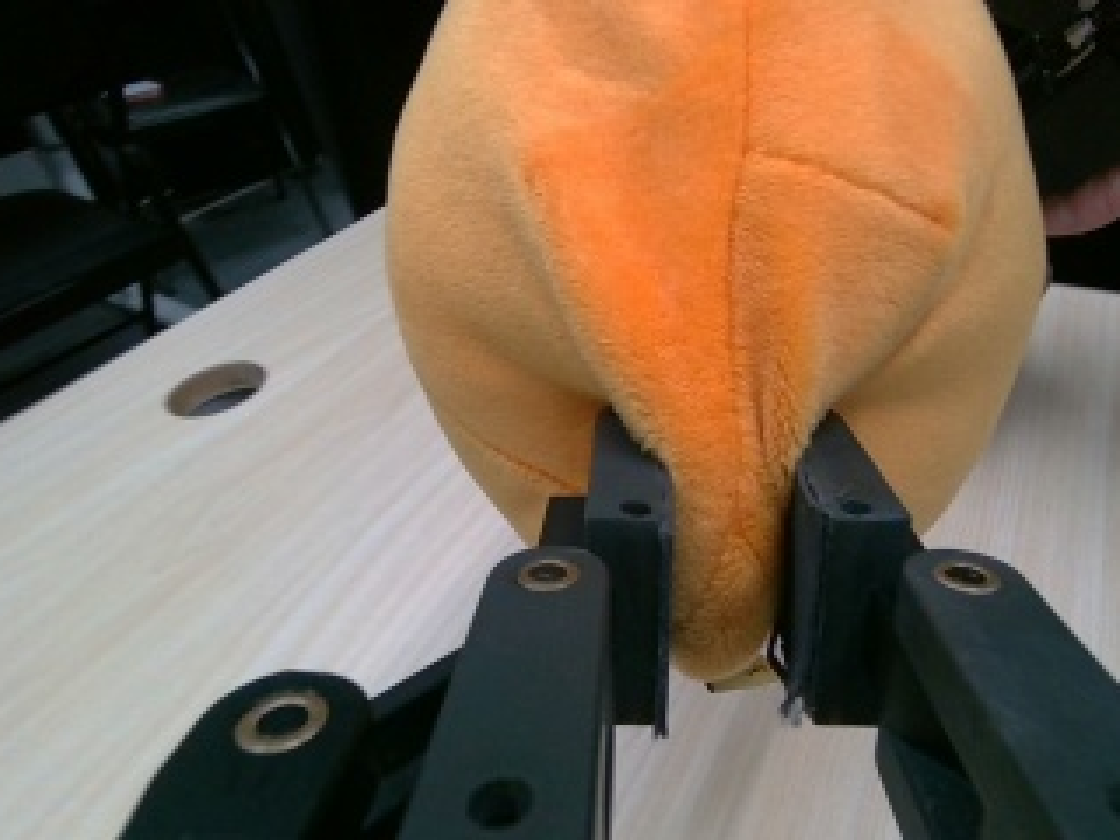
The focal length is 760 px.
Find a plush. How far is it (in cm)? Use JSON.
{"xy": [715, 236], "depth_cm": 8.2}
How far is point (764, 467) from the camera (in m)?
0.087
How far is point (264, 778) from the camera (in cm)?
5.2
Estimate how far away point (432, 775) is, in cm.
4.9
